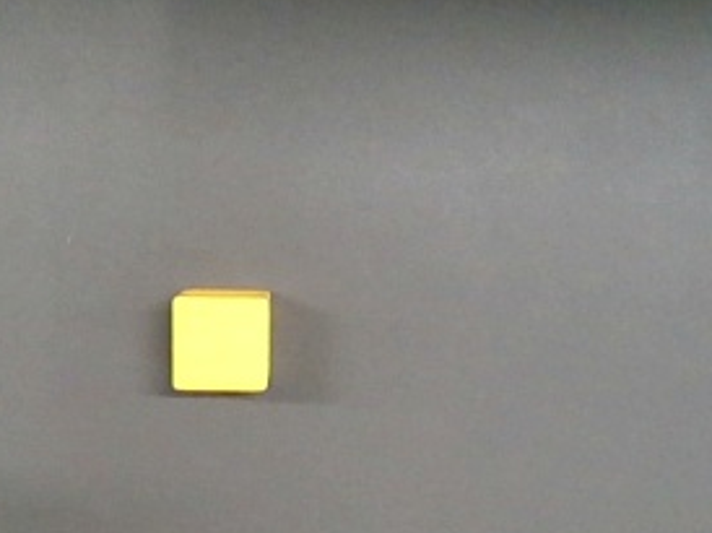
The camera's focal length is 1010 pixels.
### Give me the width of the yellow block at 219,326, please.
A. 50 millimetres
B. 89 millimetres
A

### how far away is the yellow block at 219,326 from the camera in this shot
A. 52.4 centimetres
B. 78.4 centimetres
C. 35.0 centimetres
A

